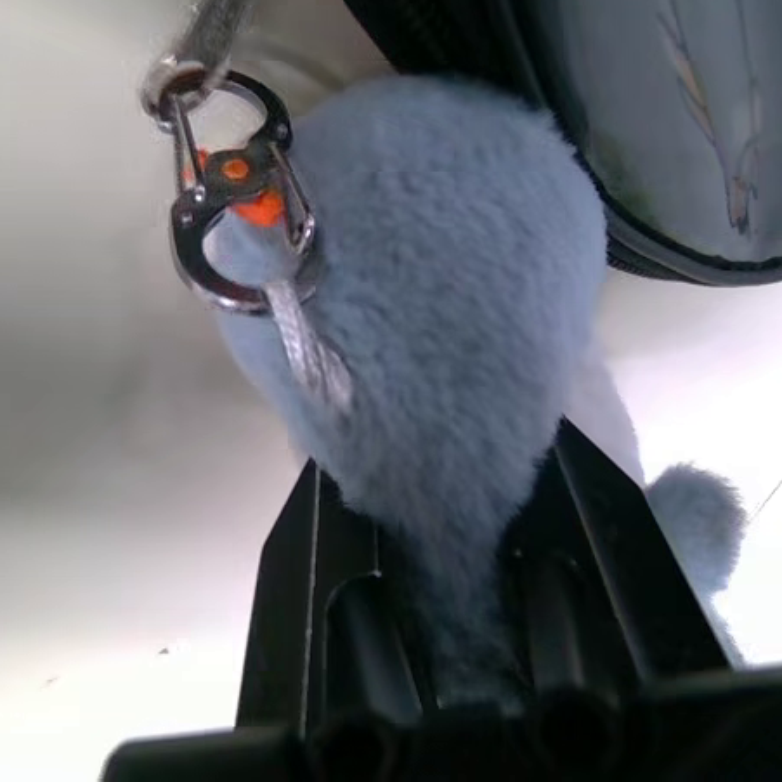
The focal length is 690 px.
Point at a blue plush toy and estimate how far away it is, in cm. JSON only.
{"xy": [449, 312], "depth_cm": 6.4}
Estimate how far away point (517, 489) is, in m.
0.06
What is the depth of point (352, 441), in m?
0.07
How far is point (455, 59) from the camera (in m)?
0.07
